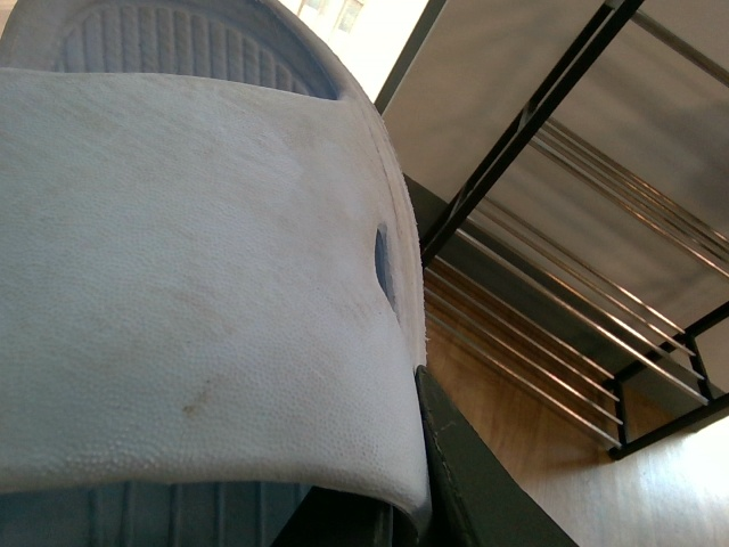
Operator: In this image, which is closer: the spot at column 145, row 87 or the spot at column 363, row 152? Return JSON.
Robot: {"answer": "spot at column 145, row 87"}
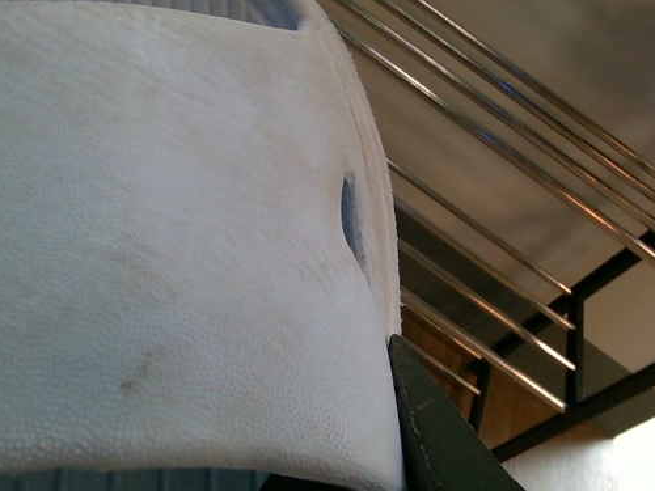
Operator: In this image, which is closer: the spot at column 262, row 253 or the spot at column 330, row 60? Return JSON.
Robot: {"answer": "spot at column 262, row 253"}
